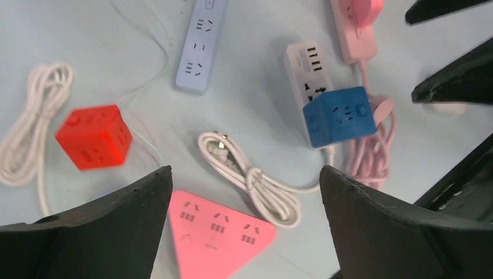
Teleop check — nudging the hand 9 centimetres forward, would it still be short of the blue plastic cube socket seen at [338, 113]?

yes

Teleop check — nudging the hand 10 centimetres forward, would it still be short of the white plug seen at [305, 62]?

yes

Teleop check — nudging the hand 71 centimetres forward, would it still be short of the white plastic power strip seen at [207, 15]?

no

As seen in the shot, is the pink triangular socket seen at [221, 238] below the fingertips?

yes

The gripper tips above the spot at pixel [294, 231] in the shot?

yes

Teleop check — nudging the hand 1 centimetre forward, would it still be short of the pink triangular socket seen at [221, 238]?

yes

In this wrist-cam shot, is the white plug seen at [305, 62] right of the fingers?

yes

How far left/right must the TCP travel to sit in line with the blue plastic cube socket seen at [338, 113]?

right: 10.5 centimetres

